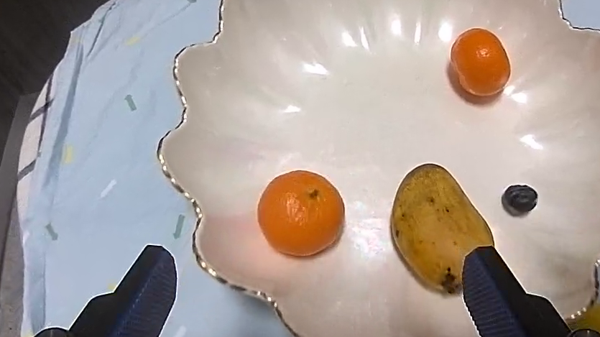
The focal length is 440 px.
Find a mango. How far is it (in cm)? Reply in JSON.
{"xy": [432, 222], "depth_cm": 22.5}
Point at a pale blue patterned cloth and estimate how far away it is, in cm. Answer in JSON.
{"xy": [109, 164], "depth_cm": 29.2}
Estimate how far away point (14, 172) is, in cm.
81.3
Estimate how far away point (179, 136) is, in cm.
23.5
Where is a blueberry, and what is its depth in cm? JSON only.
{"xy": [520, 198], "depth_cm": 24.9}
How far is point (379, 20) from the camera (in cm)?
31.9
